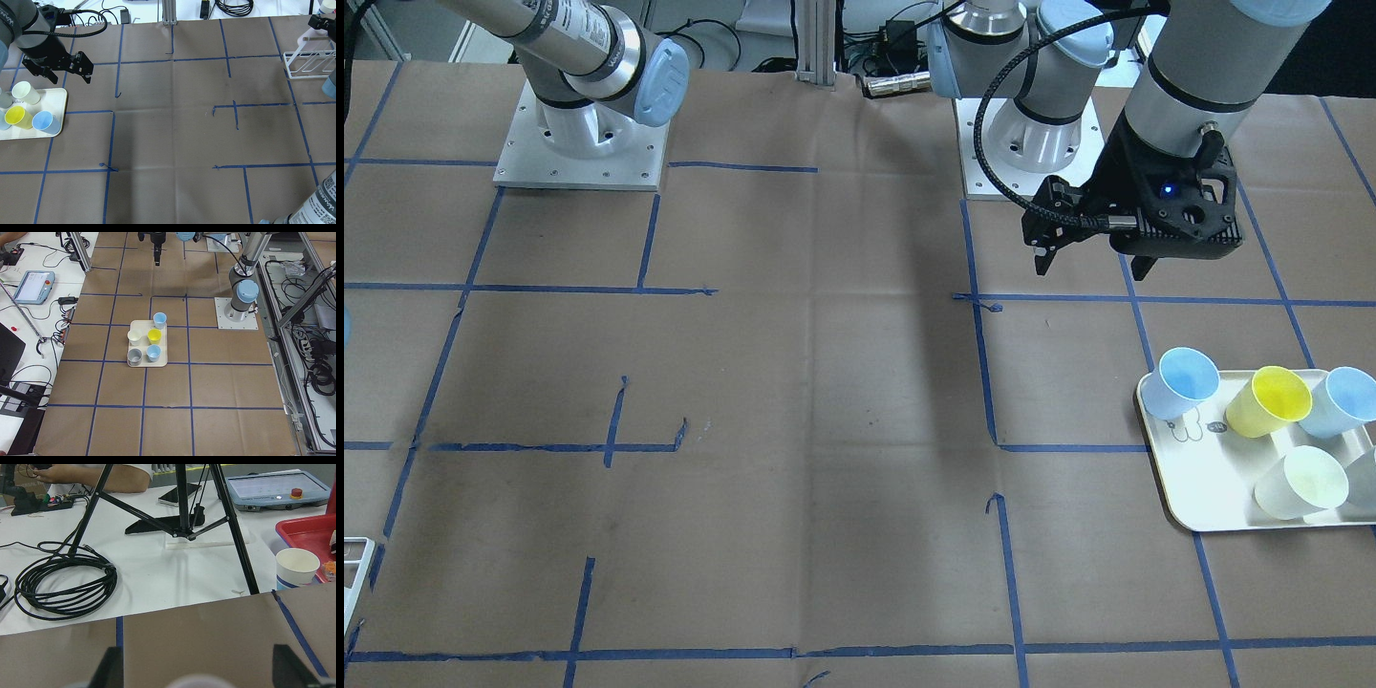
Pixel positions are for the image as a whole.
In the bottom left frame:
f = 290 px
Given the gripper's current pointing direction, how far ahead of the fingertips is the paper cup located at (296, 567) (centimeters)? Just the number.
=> 33.6
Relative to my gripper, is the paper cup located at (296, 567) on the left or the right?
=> right
